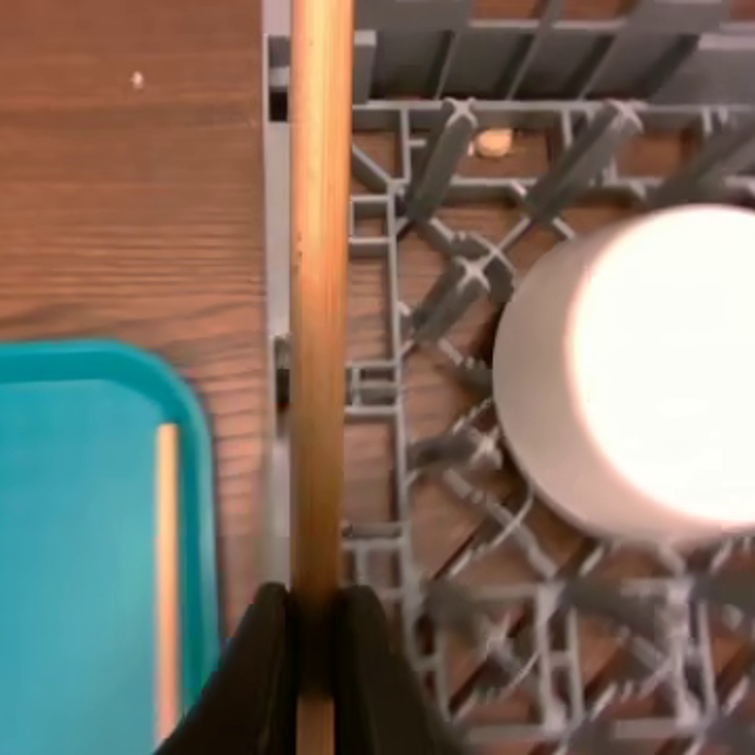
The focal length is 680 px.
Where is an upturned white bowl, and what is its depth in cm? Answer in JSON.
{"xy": [691, 365], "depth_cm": 20.2}
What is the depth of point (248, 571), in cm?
28.0
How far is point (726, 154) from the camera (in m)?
0.24
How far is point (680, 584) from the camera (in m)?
0.27
